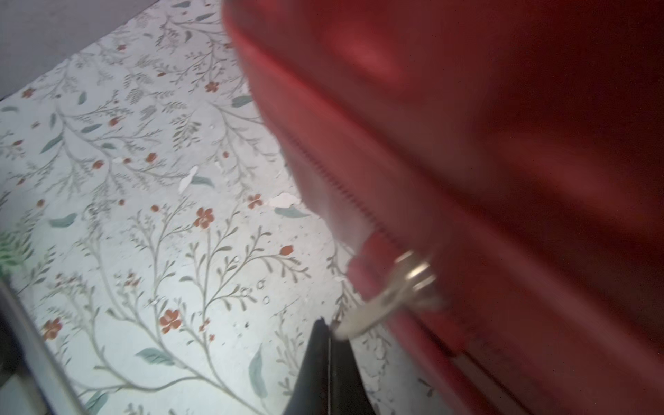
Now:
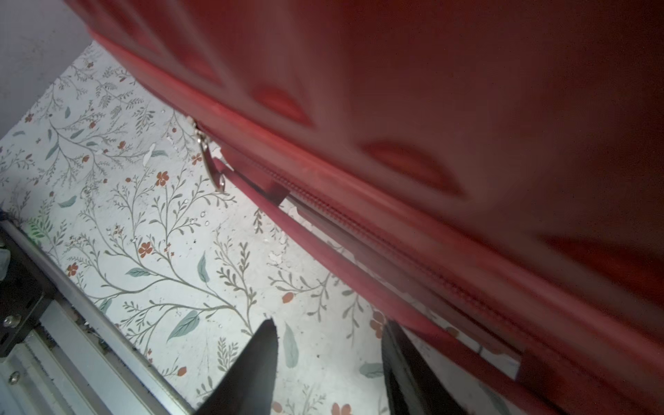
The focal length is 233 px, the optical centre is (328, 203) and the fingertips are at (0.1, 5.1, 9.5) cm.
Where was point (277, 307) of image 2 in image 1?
out of view
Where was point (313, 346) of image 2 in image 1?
out of view
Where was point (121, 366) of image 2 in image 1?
out of view
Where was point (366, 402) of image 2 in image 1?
out of view
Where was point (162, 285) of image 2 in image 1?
[191, 387]
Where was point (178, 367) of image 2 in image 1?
out of view
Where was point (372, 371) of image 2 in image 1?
out of view
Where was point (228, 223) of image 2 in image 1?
[298, 307]
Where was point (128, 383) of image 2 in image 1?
out of view
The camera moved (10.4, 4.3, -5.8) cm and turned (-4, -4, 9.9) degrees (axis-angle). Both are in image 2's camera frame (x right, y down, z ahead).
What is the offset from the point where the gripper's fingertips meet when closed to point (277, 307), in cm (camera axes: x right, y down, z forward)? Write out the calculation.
Match in image 1: out of view, so can't triangulate
Depth ≈ 19.8 cm
Right of the camera ≈ -4.4 cm
Down from the camera ≈ 8.3 cm
From the fingertips = (right, down, depth) - fingertips = (-4.4, 8.3, 19.8) - (0.1, 5.1, 9.5) = (-4.5, 3.2, 10.3) cm
If I closed now, would that point be between the fingertips? no
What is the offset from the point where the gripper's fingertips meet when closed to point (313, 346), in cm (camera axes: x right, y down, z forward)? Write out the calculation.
Match in image 1: out of view, so can't triangulate
Depth ≈ 18.3 cm
Right of the camera ≈ -1.2 cm
Down from the camera ≈ 10.5 cm
From the fingertips = (right, down, depth) - fingertips = (-1.2, 10.5, 18.3) - (0.1, 5.1, 9.5) = (-1.3, 5.4, 8.8) cm
If I closed now, would that point be between the fingertips? no
